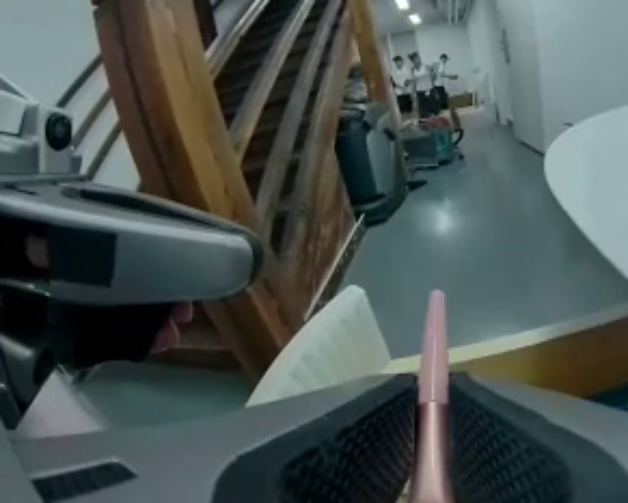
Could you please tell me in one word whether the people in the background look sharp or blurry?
Blurry
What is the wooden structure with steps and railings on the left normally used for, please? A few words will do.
Walking between floors
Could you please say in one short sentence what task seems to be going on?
A gripper seems to be holding a slim pink object, perhaps to move or place it.
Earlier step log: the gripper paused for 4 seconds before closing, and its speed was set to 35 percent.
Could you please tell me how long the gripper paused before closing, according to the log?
4 seconds
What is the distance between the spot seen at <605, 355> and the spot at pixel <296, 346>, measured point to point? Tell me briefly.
It's about 0.8 feet.
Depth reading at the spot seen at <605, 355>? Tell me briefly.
Approximately 0.6 feet.
